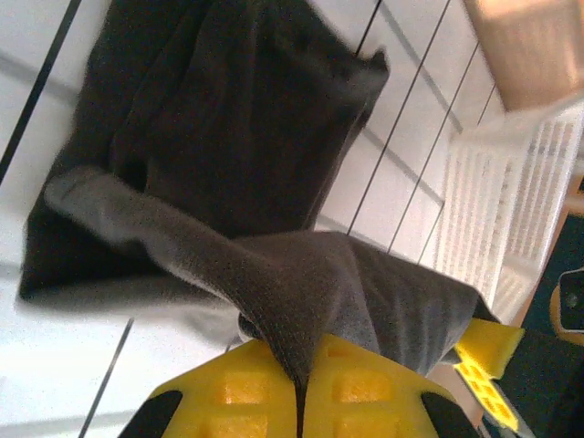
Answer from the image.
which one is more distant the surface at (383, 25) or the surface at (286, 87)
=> the surface at (383, 25)
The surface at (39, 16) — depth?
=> 0.172 metres
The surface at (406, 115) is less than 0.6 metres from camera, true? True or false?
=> true
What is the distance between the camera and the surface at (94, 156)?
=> 0.201 metres
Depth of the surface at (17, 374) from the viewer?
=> 0.212 metres
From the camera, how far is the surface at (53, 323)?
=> 0.217 metres
